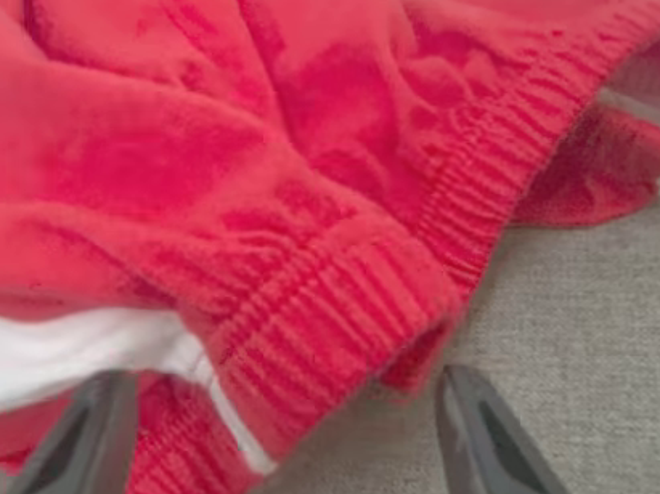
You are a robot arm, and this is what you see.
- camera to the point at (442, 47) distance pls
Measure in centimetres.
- 14.7 cm
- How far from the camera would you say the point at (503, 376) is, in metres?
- 0.141 m
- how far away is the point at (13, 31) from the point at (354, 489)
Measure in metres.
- 0.112 m
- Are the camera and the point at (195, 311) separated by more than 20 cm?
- no
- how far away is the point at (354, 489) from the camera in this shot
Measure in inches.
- 5.4 in
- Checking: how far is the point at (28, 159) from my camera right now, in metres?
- 0.141 m
